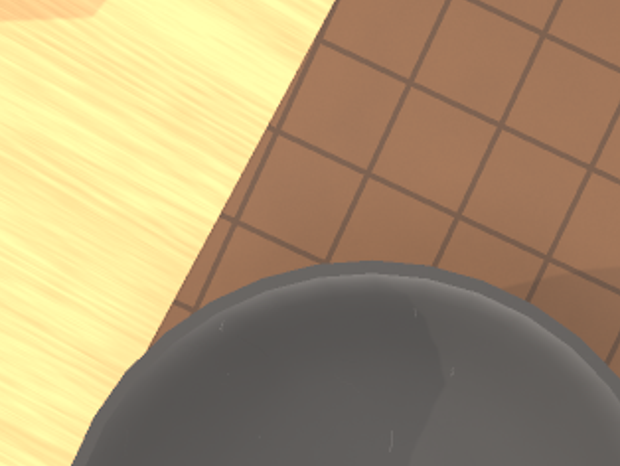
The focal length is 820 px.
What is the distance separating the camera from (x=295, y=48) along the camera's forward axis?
22.8 cm

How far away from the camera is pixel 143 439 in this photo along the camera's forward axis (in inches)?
8.30

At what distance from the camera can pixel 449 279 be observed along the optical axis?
180 mm

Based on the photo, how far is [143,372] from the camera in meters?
0.19

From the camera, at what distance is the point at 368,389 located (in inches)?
8.87

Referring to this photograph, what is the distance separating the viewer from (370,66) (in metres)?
0.23

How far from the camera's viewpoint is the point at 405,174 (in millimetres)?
225
